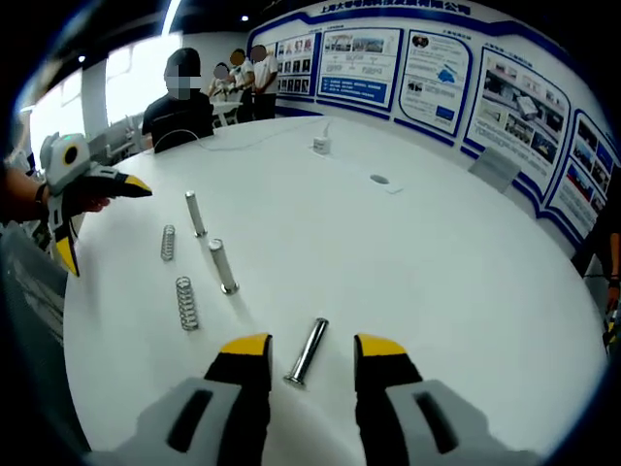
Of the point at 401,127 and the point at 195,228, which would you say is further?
the point at 401,127

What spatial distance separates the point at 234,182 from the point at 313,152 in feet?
0.755

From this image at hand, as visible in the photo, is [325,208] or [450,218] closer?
[325,208]

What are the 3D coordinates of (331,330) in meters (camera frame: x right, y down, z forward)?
(0.015, 0.075, 0.159)

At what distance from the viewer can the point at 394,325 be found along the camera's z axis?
0.165 m

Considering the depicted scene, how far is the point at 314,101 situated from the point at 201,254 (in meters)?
3.102

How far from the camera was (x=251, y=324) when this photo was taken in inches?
6.11

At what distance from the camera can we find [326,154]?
469mm

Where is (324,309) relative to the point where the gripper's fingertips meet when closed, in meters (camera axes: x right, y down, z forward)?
(0.006, -0.001, 0.048)

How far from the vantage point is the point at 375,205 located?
31.4cm

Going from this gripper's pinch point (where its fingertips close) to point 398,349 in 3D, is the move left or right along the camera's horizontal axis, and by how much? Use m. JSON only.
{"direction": "right", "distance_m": 0.038}

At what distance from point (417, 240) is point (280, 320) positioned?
8.26 inches

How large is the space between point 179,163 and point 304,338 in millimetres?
492

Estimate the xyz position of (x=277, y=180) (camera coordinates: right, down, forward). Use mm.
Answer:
(-65, -106, 346)

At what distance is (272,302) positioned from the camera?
17.4cm

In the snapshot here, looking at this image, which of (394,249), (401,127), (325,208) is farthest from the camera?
(401,127)

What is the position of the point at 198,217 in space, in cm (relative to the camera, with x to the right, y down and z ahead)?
(-13.4, -2.6, 21.0)

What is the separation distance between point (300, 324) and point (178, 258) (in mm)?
155

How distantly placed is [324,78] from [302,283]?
299.6 cm

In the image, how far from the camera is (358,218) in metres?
0.281

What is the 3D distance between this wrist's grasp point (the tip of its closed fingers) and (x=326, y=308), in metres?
0.050

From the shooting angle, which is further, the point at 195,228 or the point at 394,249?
the point at 394,249

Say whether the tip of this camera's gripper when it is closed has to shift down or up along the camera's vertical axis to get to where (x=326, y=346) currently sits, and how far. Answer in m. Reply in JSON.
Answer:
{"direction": "down", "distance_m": 0.023}

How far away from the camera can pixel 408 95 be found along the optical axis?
153.6 centimetres

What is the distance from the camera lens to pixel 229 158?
16.49 inches

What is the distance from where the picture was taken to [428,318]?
170mm

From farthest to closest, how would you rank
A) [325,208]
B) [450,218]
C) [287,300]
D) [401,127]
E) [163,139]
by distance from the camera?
[401,127]
[163,139]
[450,218]
[325,208]
[287,300]
